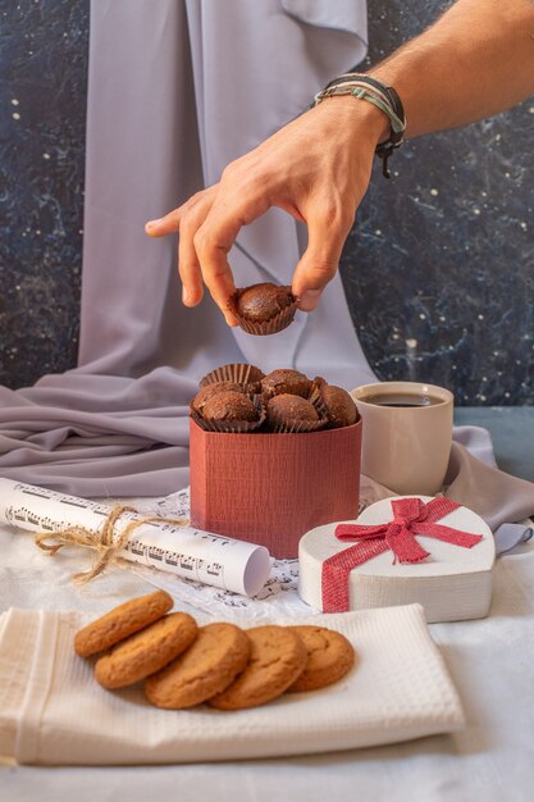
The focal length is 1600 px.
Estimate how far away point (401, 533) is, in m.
1.037
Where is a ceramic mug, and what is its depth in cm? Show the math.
Pixel: (405, 434)
Endpoints: (395, 382), (418, 493)
Size in the image = √((418 − 395)² + (493 − 382)²) = 113 px
Real size ≈ 8.5 cm
Depth = focal length × real size ÷ size in the image = 1600 × 8.5 ÷ 113 = 120.4 cm
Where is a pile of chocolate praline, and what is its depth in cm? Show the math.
Pixel: (269, 401)
Endpoints: (194, 399), (355, 406)
Size in the image = √((355 − 194)² + (406 − 399)²) = 161 px
Real size ≈ 11.2 cm
Depth = focal length × real size ÷ size in the image = 1600 × 11.2 ÷ 161 = 111.3 cm
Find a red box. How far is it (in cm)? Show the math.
Pixel: (273, 483)
Endpoints: (191, 490), (359, 477)
Size in the image = √((359 − 191)² + (490 − 477)²) = 169 px
Real size ≈ 11.5 cm
Depth = focal length × real size ÷ size in the image = 1600 × 11.5 ÷ 169 = 108.9 cm
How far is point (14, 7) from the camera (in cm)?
157.6
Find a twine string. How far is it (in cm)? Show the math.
Pixel: (99, 540)
Endpoints: (46, 552), (185, 518)
Size in the image = √((185 − 46)² + (552 − 518)²) = 143 px
Real size ≈ 9.7 cm
Depth = focal length × real size ÷ size in the image = 1600 × 9.7 ÷ 143 = 108.5 cm
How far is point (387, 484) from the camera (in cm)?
120.2
